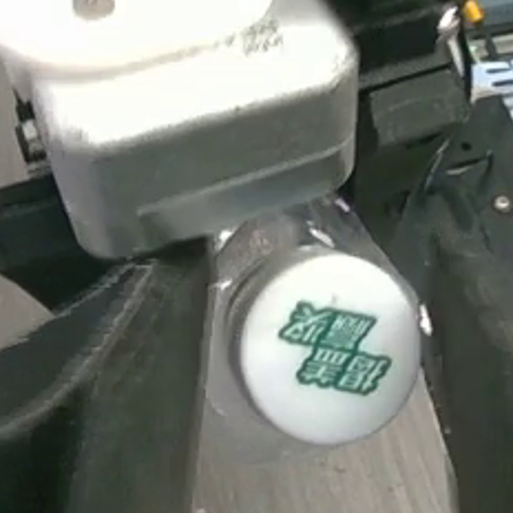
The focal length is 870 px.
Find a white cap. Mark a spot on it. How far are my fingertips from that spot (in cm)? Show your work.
Where the fingertips would meet: pixel (318, 244), depth ~ 14.9 cm
White cap: pixel (328, 341), depth ~ 13.2 cm
Ahead = object depth - fingertip depth = 13.2 - 14.9 = -1.7 cm
Right of the fingertips ~ 0.2 cm
Down from the fingertips ~ 1.3 cm
Straight-line distance = sqrt(ahead**2 + right**2 + down**2) = sqrt((-1.7)**2 + 0.2**2 + 1.3**2) = 2.1 cm
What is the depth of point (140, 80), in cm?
10.9
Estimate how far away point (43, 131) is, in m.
0.110
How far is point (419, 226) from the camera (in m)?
0.517
